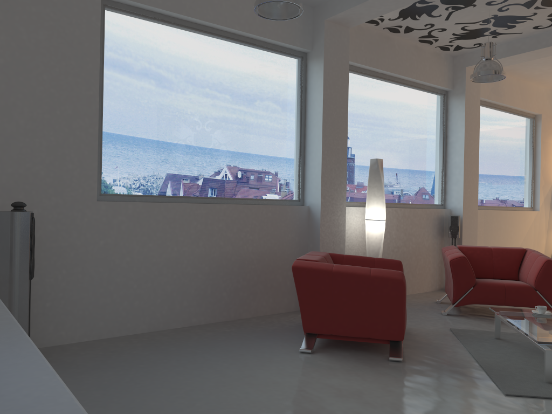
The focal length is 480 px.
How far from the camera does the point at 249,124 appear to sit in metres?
5.20

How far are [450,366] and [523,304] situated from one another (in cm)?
205

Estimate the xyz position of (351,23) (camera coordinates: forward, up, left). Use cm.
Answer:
(549, 210, -86)

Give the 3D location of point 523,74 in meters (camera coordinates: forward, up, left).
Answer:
(8.04, 2.23, -4.16)

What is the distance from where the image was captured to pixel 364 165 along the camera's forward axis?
20.6 feet

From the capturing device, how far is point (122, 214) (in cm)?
426

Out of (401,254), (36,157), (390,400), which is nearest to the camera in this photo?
(390,400)

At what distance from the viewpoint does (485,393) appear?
311 centimetres

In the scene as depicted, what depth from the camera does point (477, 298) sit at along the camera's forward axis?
5274 millimetres

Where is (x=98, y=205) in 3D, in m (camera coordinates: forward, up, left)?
(4.14, 0.02, 1.53)

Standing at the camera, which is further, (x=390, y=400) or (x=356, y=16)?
(x=356, y=16)

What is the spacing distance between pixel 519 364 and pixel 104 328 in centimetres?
342

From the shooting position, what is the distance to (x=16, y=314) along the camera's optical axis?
337 cm

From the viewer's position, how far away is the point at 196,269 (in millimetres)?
4701

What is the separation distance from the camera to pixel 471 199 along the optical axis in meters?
7.19

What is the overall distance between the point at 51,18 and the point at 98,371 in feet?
9.21

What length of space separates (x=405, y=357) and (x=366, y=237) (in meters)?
2.00

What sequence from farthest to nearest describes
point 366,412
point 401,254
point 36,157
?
1. point 401,254
2. point 36,157
3. point 366,412

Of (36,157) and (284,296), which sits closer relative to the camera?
(36,157)

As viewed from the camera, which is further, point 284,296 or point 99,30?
point 284,296

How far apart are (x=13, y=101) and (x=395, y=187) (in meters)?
4.75

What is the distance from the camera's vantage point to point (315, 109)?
18.0ft

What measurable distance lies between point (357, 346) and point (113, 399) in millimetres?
2080
